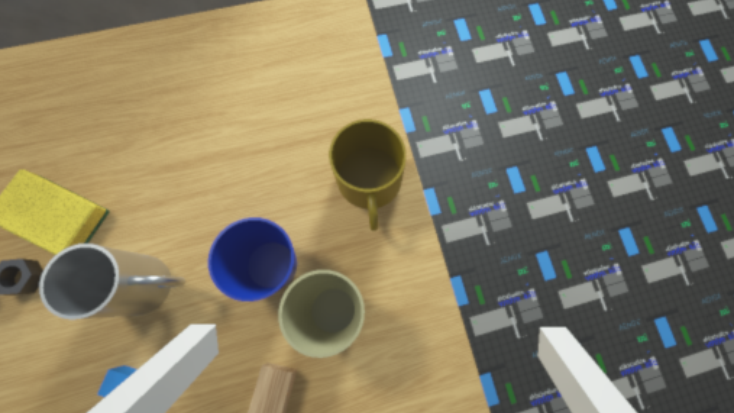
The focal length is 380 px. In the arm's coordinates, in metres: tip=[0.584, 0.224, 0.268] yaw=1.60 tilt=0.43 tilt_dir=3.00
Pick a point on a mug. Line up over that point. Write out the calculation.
Mug: pixel (368, 164)
Where the gripper would land: (378, 311)
Gap right in the image ≈ -0.018 m
Gap up in the image ≈ 0.187 m
Image right, in the arm's axes = (cos(yaw), sin(yaw)) = (cos(1.60), sin(1.60)) = (-0.029, 1.000)
Image up, in the arm's axes = (-sin(yaw), cos(yaw)) = (-1.000, -0.029)
Move = gap right · image right + gap up · image up = -0.018 · (-0.029, 1.000) + 0.187 · (-1.000, -0.029) = (-0.186, -0.023) m
Target = tip + move = (0.584, 0.224) + (-0.186, -0.023) = (0.398, 0.201) m
Length of the move = √((-0.186)² + (-0.023)²) = 0.187 m
Already lined up (within 0.02 m)? 0.187 ≥ 0.02, so no
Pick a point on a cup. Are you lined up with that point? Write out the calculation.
Cup: pixel (322, 313)
Where the gripper would land: (378, 311)
Gap right in the image ≈ -0.067 m
Gap up in the image ≈ -0.003 m
Image right, in the arm's axes = (cos(yaw), sin(yaw)) = (cos(1.60), sin(1.60)) = (-0.029, 1.000)
Image up, in the arm's axes = (-sin(yaw), cos(yaw)) = (-1.000, -0.029)
Move = gap right · image right + gap up · image up = -0.067 · (-0.029, 1.000) + (-0.003) · (-1.000, -0.029) = (0.005, -0.067) m
Target = tip + move = (0.584, 0.224) + (0.005, -0.067) = (0.589, 0.157) m
Length of the move = √(0.005² + (-0.067)²) = 0.067 m
Lined up (within 0.02 m)? 0.067 ≥ 0.02, so no
